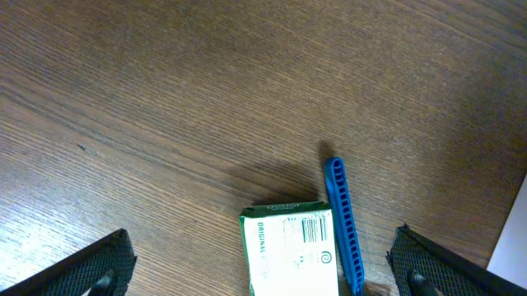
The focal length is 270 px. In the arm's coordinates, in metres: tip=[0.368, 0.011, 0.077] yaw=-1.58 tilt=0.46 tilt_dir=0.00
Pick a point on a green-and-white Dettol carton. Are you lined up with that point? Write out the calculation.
Green-and-white Dettol carton: pixel (288, 238)
Where the gripper would land: (263, 198)
Offset right in the image ~ 0.014 m
Offset up in the image ~ -0.018 m
Image right, in the arm's axes = (cos(yaw), sin(yaw)) = (cos(-1.58), sin(-1.58)) = (-0.009, -1.000)
Image up, in the arm's axes = (-sin(yaw), cos(yaw)) = (1.000, -0.009)
Move = offset right * image right + offset up * image up = 0.014 * (-0.009, -1.000) + (-0.018) * (1.000, -0.009) = (-0.018, -0.014) m
Goal = tip + move = (0.368, 0.011) + (-0.018, -0.014) = (0.350, -0.003) m
Distance to move = sqrt((-0.018)**2 + (-0.014)**2) = 0.023 m
Lined up (within 0.02 m)? 0.023 >= 0.02, so no
